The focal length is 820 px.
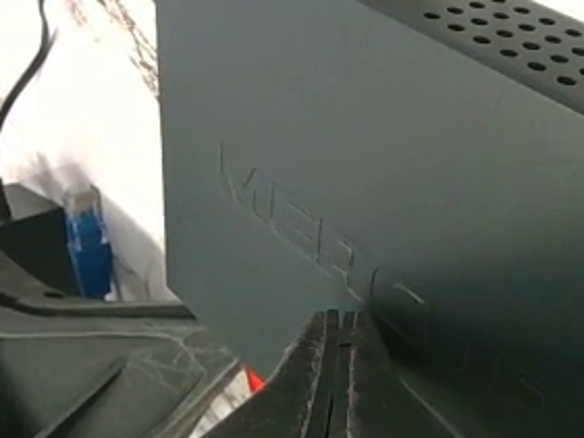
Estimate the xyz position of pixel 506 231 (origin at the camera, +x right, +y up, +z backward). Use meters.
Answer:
(0.030, -0.002, -0.111)

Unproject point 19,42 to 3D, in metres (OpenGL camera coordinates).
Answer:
(-0.104, 0.068, -0.324)

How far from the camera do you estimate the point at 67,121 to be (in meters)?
0.311

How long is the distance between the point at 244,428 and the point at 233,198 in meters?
0.087

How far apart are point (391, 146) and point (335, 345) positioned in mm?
32

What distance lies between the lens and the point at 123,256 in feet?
1.014

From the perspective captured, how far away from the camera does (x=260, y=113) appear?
0.154 meters

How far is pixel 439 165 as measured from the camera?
0.385ft

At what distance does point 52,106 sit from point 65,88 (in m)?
0.018

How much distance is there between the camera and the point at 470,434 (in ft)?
0.433

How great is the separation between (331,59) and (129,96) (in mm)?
142

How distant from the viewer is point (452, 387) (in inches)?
5.19

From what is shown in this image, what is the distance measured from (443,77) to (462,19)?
0.036 ft

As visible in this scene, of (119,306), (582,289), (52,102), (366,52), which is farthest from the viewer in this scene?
(52,102)

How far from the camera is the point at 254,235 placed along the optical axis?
0.171 m

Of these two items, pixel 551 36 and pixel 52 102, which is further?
pixel 52 102

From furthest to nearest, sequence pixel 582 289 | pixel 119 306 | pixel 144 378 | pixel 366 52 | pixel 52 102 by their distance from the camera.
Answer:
pixel 52 102 > pixel 119 306 > pixel 144 378 > pixel 366 52 > pixel 582 289

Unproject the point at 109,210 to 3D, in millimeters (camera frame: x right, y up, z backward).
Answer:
(-66, 3, -308)

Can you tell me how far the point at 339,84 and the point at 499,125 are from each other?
0.033 meters

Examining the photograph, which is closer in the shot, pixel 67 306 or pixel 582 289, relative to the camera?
pixel 582 289

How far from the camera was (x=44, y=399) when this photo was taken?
227 millimetres

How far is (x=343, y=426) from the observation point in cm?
9.0
